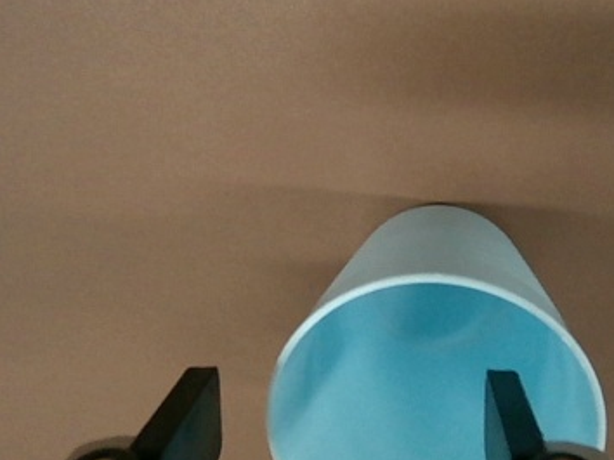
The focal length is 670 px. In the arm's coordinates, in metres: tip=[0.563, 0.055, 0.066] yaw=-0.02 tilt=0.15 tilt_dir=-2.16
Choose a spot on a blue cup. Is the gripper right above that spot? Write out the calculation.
Blue cup: pixel (439, 302)
Spot straight below the gripper: (379, 304)
Error right in the image ≈ 0.021 m
Error up in the image ≈ 0.000 m
Image right, in the arm's axes = (cos(yaw), sin(yaw)) = (cos(-0.02), sin(-0.02)) = (1.000, -0.020)
Image up, in the arm's axes = (-sin(yaw), cos(yaw)) = (0.020, 1.000)
Move = error right × image right + error up × image up = 0.021 × (1.000, -0.020) + 0.000 × (0.020, 1.000) = (0.021, 0.000) m
Goal = tip + move = (0.563, 0.055) + (0.021, 0.000) = (0.584, 0.055) m
Length of the move = √(0.021² + 0.000²) = 0.021 m
Lined up (within 0.02 m)? 0.021 ≥ 0.02, so no
